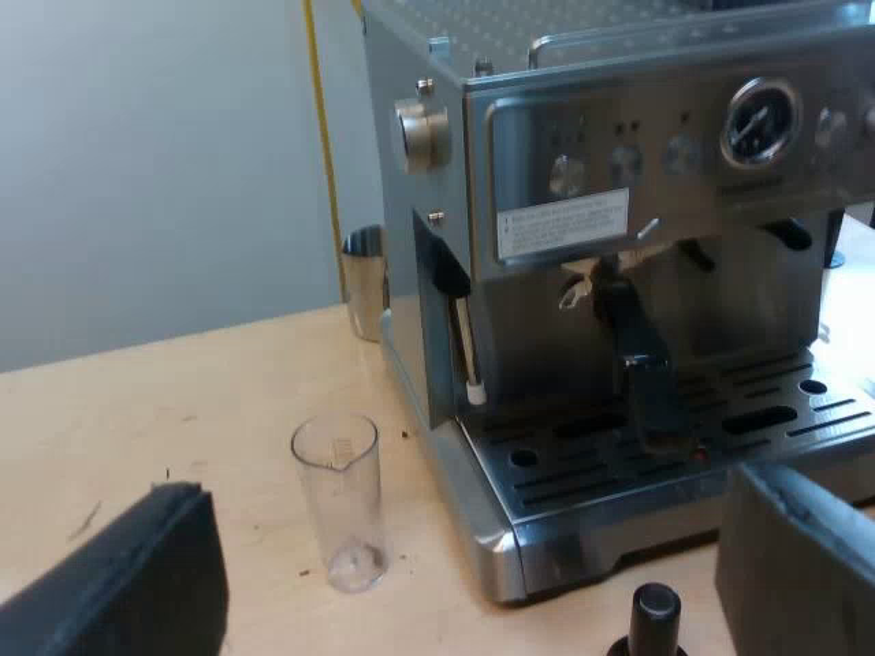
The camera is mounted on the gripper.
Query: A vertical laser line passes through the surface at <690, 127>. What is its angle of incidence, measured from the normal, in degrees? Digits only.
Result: 86
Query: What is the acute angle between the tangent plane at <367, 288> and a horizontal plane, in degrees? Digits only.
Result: 89
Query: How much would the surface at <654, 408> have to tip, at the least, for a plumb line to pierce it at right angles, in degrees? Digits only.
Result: 3
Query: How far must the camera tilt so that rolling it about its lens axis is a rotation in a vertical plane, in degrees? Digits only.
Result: 32
